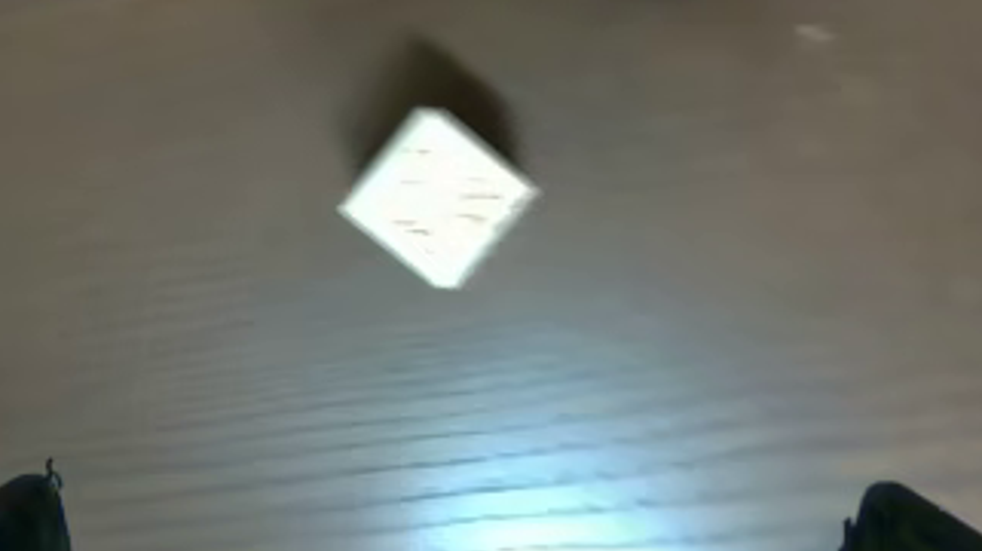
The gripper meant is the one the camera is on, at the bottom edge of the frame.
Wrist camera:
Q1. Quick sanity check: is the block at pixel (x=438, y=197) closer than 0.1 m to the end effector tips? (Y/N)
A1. N

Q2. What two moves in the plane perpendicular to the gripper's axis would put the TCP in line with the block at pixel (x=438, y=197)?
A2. left by 0.004 m, down by 0.028 m

